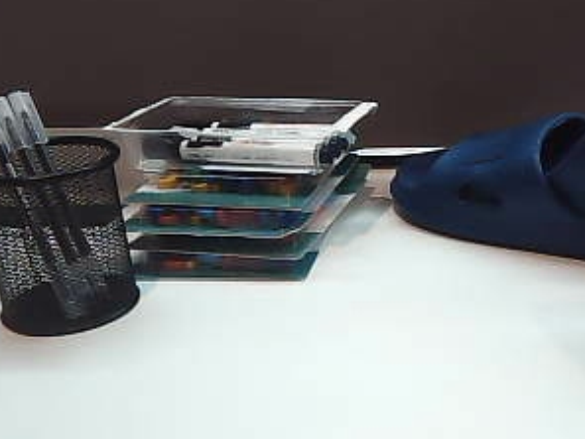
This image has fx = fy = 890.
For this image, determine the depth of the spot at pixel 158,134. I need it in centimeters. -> 66.3 cm.
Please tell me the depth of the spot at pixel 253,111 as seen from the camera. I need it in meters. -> 0.710 m.
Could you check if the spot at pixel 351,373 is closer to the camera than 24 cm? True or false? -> False.
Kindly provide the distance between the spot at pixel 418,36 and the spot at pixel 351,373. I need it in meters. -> 0.362 m.
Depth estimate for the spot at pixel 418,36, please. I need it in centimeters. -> 74.1 cm.
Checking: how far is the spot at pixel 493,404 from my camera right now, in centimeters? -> 42.8 cm.
